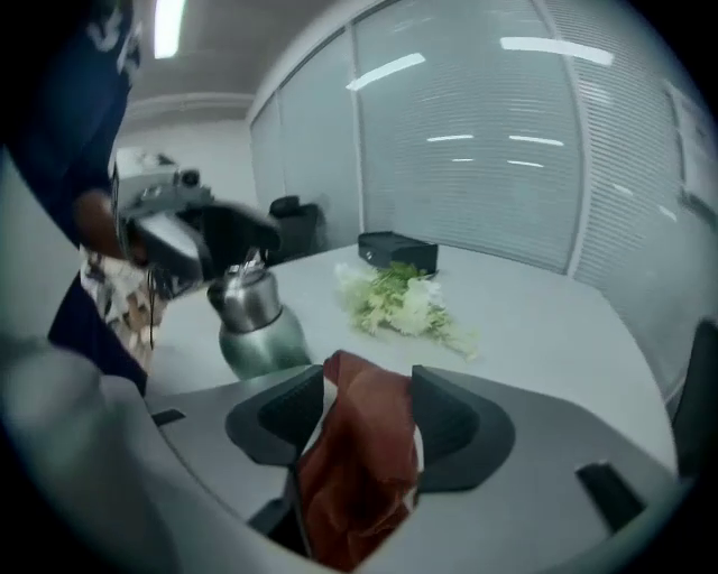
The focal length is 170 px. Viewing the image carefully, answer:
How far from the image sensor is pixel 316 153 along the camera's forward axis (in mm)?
1131

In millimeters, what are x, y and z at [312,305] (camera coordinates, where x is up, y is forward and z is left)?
(-40, 321, 95)

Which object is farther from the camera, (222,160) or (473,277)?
(222,160)

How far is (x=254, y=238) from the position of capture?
155mm

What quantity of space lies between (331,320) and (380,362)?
11.7 cm

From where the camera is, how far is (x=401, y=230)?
92.1cm

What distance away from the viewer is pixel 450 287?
36.8 centimetres

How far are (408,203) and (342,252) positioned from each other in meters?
0.478

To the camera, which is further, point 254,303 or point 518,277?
point 518,277

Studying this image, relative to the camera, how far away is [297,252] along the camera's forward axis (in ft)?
4.401

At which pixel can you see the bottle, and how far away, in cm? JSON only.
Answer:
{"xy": [252, 326], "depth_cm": 11.6}

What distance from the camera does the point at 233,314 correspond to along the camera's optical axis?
0.347ft

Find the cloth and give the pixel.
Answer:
[360, 460]

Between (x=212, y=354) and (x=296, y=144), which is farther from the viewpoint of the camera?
(x=296, y=144)

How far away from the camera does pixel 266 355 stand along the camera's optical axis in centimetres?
11.9

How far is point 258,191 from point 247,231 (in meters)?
2.765

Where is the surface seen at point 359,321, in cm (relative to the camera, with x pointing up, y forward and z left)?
(-5.2, 23.9, 0.3)

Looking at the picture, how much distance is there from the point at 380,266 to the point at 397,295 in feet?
0.713

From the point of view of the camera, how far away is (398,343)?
225 millimetres
